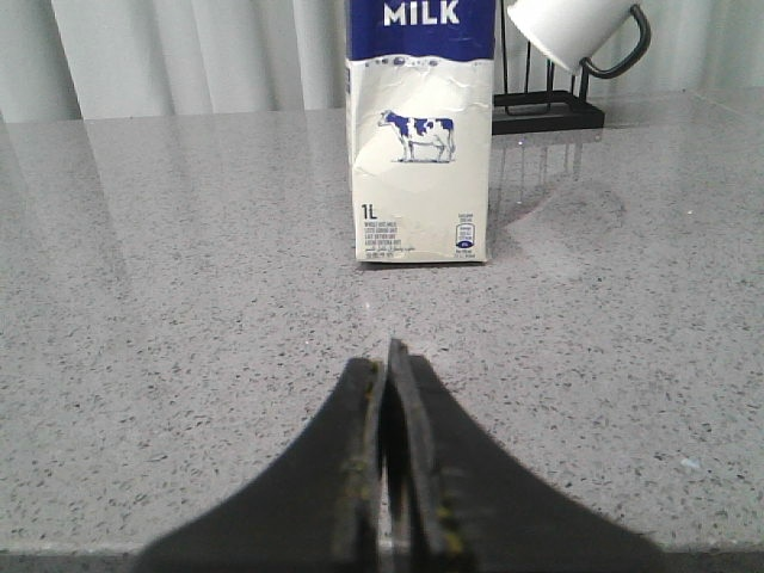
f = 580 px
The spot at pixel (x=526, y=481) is 4 inches above the work surface.
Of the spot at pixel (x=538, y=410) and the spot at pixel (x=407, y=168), the spot at pixel (x=407, y=168) is higher.
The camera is 6 inches above the work surface.
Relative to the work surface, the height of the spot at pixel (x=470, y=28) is 5 inches.
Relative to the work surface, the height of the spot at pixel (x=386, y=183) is 2 inches.
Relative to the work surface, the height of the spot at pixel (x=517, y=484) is 4 inches.
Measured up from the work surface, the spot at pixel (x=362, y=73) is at 4 inches.
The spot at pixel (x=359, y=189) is 2 inches above the work surface.
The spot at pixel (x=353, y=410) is 4 inches above the work surface.
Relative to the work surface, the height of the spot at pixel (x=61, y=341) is 0 inches.
